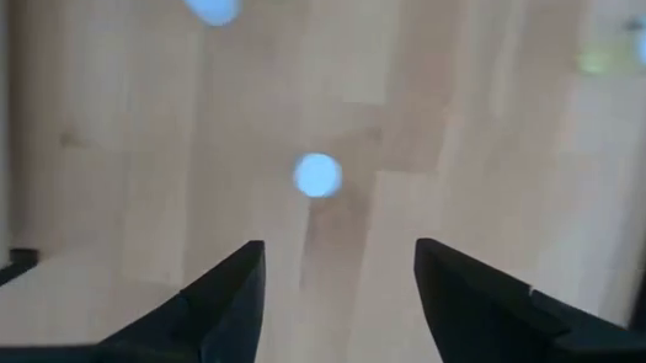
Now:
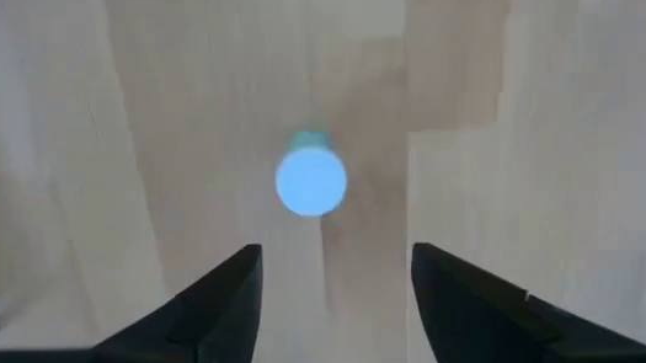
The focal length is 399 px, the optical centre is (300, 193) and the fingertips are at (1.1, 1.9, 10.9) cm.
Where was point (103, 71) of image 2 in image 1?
[186, 90]
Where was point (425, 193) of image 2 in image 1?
[382, 217]
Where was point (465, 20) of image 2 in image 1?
[420, 105]
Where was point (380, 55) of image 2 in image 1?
[364, 116]
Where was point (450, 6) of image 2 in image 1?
[412, 95]
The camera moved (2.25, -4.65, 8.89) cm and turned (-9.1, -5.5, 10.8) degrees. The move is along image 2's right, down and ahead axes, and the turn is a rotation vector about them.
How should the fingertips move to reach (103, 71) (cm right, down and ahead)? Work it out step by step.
Same point in image 1: (186, 90)
Lens distortion: small
With the camera's turn undone = (186, 90) rotated by (9.1, 5.5, -10.8) degrees = (198, 44)
Parallax in x = 198 − 103 = 95 px
Pixels from centre = 198 − 300 = -102 px
Depth = (focal length × move right − pixels from centre × move ahead) ÷ parallax = (399 × 2.25 − (-102) × 8.89) ÷ 95 = (897.75 − (-906.78)) ÷ 95 = 1804.53 ÷ 95 = 19.0 cm
Right of the camera = (x − centre x) × depth ÷ focal length = (103 − 300) × 19.0 ÷ 399 = -9.4 cm
Down from the camera = (y − centre y) × depth ÷ focal length = (71 − 193) × 19.0 ÷ 399 = -5.8 cm
From the fingertips = (right, down, depth) − fingertips = (-9.4, -5.8, 19.0) − (1.1, 1.9, 10.9) = (-10.5, -7.7, 8.1) cm
Between the fingers? no
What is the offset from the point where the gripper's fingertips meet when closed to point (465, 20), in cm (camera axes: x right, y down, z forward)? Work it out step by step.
Same point in image 1: (420, 105)
Lens distortion: small, but the parallax is too slight for a reliable depth
Depth by eye ≈ 18.6 cm
Right of the camera ≈ 7.8 cm
Down from the camera ≈ -8.2 cm
From the fingertips = (right, down, depth) − fingertips = (7.8, -8.2, 18.6) − (1.1, 1.9, 10.9) = (6.7, -10.1, 7.7) cm
Between the fingers? no
